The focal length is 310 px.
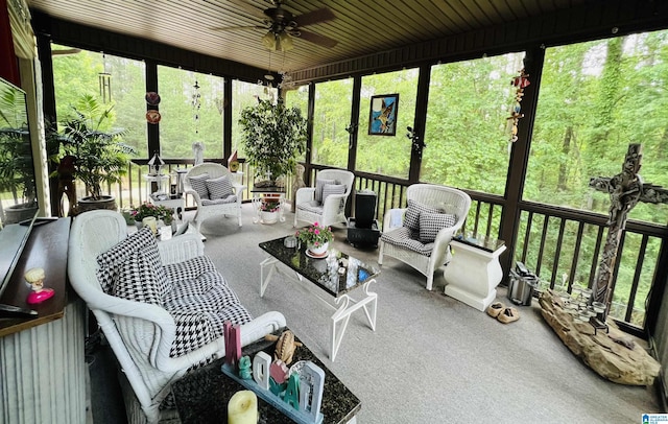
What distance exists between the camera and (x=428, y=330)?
8.35 feet

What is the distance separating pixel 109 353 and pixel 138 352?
1.13 meters

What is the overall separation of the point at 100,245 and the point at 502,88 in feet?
15.4

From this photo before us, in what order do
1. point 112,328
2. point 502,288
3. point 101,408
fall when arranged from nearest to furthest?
point 112,328
point 101,408
point 502,288

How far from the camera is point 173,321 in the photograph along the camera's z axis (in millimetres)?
1357

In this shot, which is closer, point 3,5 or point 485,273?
point 3,5

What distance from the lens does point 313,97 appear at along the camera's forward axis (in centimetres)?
583

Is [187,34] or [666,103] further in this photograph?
[187,34]

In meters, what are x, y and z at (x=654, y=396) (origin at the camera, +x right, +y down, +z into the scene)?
(2.07, 1.19, 2.00)

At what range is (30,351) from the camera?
3.55 ft

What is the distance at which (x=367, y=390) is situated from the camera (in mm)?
1914

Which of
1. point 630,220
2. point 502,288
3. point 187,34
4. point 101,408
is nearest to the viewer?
point 101,408

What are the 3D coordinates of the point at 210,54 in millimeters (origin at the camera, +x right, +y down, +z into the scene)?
(-2189, -2780, 5477)

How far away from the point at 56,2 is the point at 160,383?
4498mm

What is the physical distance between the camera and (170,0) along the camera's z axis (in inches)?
127

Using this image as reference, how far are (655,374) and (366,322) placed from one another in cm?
194

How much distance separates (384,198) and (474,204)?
1.38 metres

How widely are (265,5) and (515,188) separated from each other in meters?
3.26

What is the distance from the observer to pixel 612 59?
2947 mm

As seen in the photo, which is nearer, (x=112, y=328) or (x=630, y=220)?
(x=112, y=328)

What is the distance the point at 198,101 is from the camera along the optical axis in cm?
552

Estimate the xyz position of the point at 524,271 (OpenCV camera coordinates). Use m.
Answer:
(1.90, 0.59, 3.08)

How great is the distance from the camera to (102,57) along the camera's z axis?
4.65 metres
